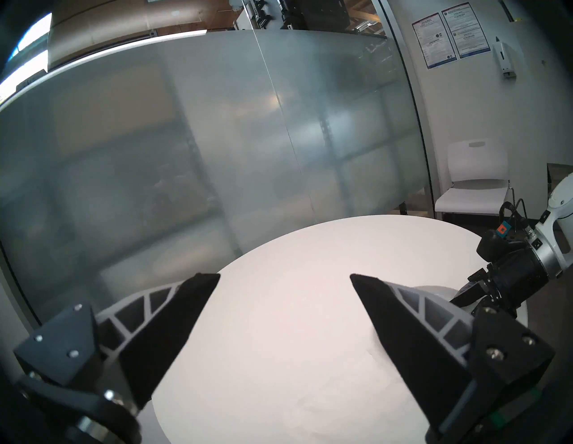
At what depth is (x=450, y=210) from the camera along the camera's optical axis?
137.5 centimetres

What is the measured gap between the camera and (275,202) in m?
1.093

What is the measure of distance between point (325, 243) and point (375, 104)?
1.182 meters

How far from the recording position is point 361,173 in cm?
138.0

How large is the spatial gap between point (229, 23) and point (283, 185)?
78.73 inches

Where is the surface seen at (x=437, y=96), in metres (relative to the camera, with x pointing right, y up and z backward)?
(1.235, 1.000, -1.539)

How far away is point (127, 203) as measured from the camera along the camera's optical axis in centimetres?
78.0

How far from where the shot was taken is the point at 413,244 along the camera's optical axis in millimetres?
589

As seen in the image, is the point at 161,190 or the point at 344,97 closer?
the point at 161,190

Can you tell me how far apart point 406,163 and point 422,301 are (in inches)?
74.13

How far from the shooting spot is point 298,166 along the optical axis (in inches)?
44.86

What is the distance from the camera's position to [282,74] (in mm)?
1040

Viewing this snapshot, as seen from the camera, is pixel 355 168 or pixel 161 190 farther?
pixel 355 168

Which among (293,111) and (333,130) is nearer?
(293,111)

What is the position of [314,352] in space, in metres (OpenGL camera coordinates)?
(0.053, -0.239, -0.376)

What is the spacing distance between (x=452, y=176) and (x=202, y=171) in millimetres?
1834

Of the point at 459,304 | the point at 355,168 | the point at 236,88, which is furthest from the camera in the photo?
the point at 355,168

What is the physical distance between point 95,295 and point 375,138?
5.750 feet

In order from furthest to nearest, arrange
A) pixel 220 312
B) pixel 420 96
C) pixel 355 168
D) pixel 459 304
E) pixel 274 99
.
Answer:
pixel 420 96
pixel 355 168
pixel 274 99
pixel 220 312
pixel 459 304

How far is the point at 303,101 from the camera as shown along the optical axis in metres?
1.115

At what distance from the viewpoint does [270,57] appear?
1002mm

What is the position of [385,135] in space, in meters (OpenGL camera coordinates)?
(0.715, 0.603, -1.486)

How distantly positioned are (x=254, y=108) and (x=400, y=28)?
5.309 ft
